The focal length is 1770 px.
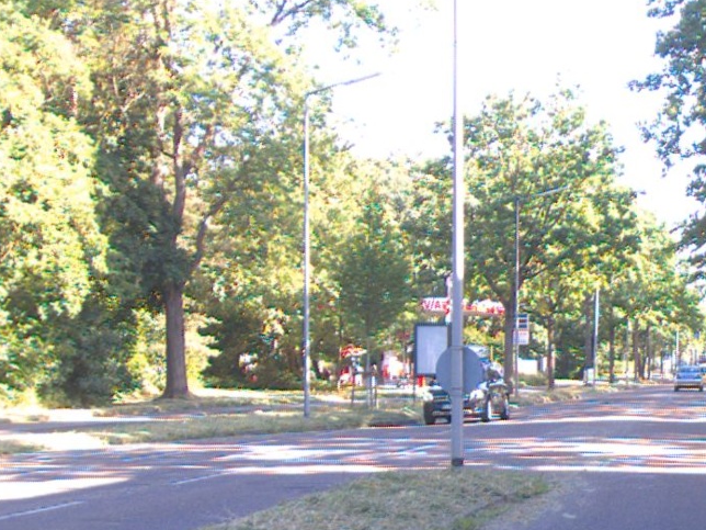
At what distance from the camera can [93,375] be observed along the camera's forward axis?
54.0 metres

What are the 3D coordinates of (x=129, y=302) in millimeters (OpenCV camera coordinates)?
(-6865, 1150, 56959)

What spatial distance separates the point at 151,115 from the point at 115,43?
2.45 meters

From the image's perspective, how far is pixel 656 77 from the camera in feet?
170

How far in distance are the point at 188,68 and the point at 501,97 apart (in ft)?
83.8

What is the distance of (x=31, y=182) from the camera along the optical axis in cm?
4865

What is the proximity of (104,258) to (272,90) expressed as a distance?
8.17 metres

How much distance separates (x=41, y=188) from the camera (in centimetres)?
4871

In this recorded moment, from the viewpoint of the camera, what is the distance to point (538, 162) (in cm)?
7931

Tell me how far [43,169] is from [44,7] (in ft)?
18.2

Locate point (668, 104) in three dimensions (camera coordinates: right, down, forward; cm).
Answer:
(886, -433, 4962)

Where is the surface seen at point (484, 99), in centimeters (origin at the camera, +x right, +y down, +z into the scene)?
(586, -705, 7959)

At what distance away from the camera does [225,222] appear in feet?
206

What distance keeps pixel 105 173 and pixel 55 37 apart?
4.56 metres

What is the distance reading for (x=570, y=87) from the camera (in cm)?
7904

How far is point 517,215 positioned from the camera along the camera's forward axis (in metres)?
78.0

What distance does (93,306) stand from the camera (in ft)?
177
